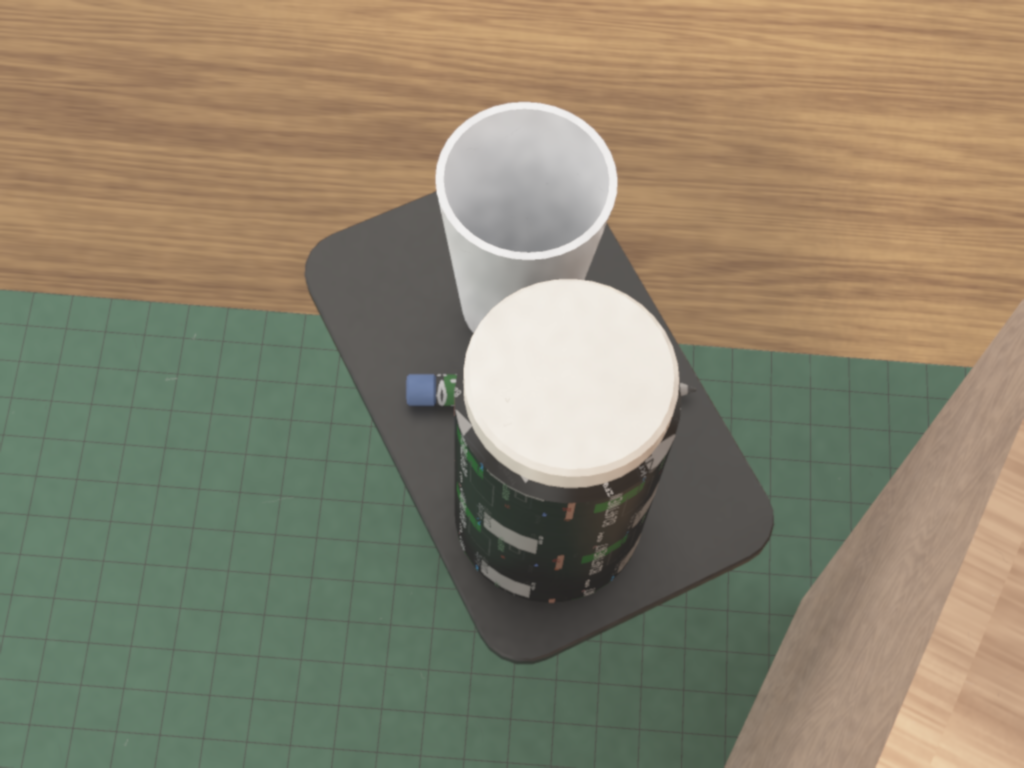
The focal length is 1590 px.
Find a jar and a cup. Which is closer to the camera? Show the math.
Jar: pixel (561, 437), depth ≈ 54.0 cm
Cup: pixel (522, 201), depth ≈ 69.8 cm
Comparison: 54.0 < 69.8
Closer to the camera: jar
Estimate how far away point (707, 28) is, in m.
1.78
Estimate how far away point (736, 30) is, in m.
1.78
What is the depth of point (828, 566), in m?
0.78
